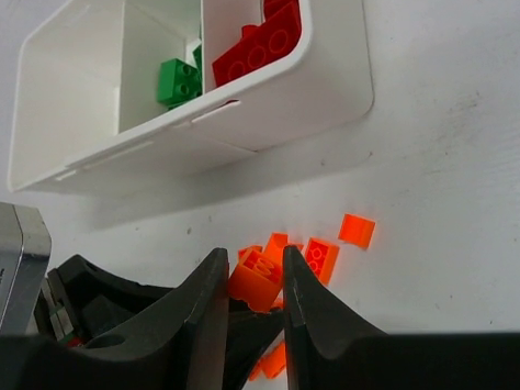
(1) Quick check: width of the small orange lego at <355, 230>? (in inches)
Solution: 0.7 inches
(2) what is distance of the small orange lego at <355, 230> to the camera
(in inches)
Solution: 9.8 inches
